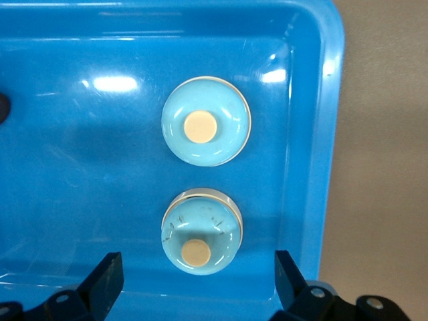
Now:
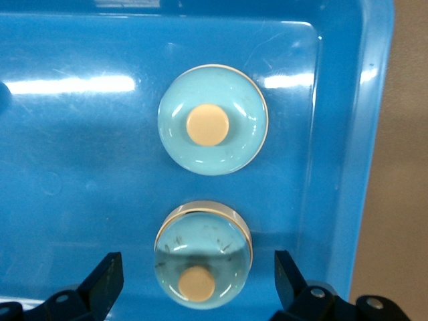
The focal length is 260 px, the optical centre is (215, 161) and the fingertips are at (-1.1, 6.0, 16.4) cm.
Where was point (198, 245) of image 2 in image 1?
[197, 222]
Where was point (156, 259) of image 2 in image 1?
[164, 234]
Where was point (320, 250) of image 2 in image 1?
[297, 227]
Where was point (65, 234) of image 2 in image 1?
[87, 219]
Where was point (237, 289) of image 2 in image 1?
[229, 259]
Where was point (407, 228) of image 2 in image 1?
[371, 206]
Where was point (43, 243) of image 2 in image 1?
[69, 228]
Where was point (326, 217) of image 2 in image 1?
[301, 199]
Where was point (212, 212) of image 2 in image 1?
[208, 196]
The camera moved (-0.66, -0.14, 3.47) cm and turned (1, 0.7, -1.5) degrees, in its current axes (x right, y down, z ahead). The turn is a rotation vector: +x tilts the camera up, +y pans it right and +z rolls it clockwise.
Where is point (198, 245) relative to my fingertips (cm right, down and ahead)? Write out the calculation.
Match in image 1: (197, 222)
Lens distortion: small
With the camera's turn undone = (197, 222) rotated by (-1, -0.7, 1.5) degrees = (192, 226)
Parallax in y = 226 − 245 = -19 px
Pixels from centre = 226 − 161 = 65 px
Depth = (focal length × move down − pixels from centre × move ahead) ÷ parallax = (260 × (-0.14) − 65 × 3.47) ÷ (-19) = (-36.4 − 225.55) ÷ (-19) = -261.95 ÷ (-19) = 13.8 cm
Right of the camera = (x − centre x) × depth ÷ focal length = (198 − 215) × 13.8 ÷ 260 = -0.9 cm
Down from the camera = (y − centre y) × depth ÷ focal length = (245 − 161) × 13.8 ÷ 260 = 4.5 cm
From the fingertips = (right, down, depth) − fingertips = (-0.9, 4.5, 13.8) − (-1.1, 6.0, 16.4) = (0.2, -1.5, -2.6) cm
If I closed now, would that point be between the fingertips? maybe
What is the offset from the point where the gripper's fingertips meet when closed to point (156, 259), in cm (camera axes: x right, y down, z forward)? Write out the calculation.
Match in image 1: (164, 234)
Lens distortion: small
With the camera's turn undone = (164, 234) rotated by (-1, -0.7, 1.5) degrees = (158, 238)
Parallax in y = 238 − 259 = -21 px
Pixels from centre = 238 − 161 = 77 px
Depth = (focal length × move down − pixels from centre × move ahead) ÷ parallax = (260 × (-0.14) − 77 × 3.47) ÷ (-21) = (-36.4 − 267.19) ÷ (-21) = -303.59 ÷ (-21) = 14.5 cm
Right of the camera = (x − centre x) × depth ÷ focal length = (156 − 215) × 14.5 ÷ 260 = -3.3 cm
Down from the camera = (y − centre y) × depth ÷ focal length = (259 − 161) × 14.5 ÷ 260 = 5.5 cm
From the fingertips = (right, down, depth) − fingertips = (-3.3, 5.5, 14.5) − (-1.1, 6.0, 16.4) = (-2.2, -0.5, -1.9) cm
If I closed now, would that point be between the fingertips? maybe
